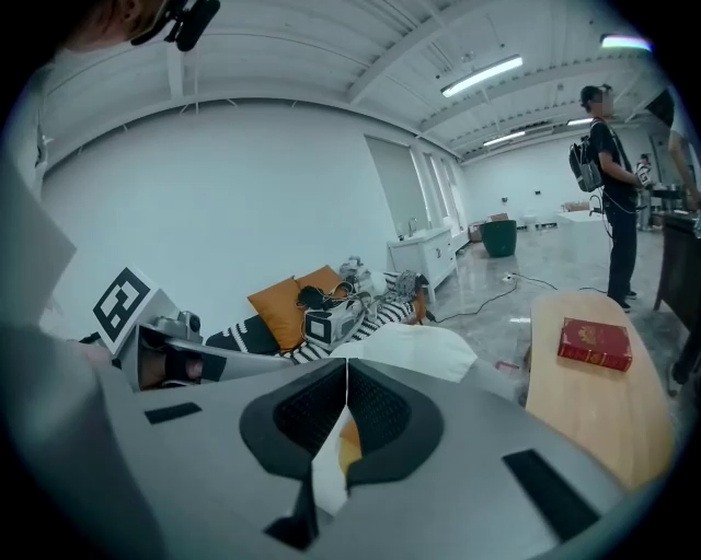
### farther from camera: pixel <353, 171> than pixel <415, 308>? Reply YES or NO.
YES

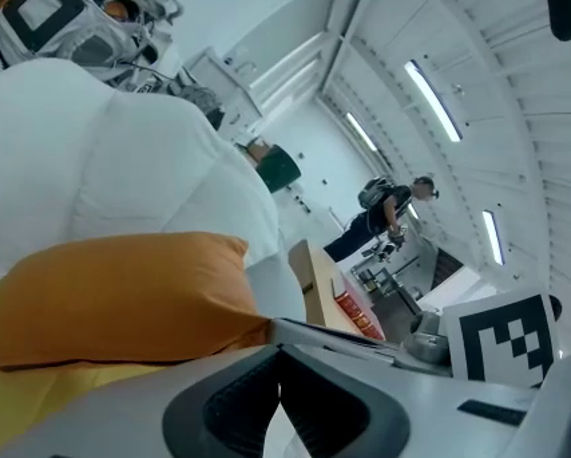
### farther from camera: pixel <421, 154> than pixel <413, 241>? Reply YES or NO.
NO

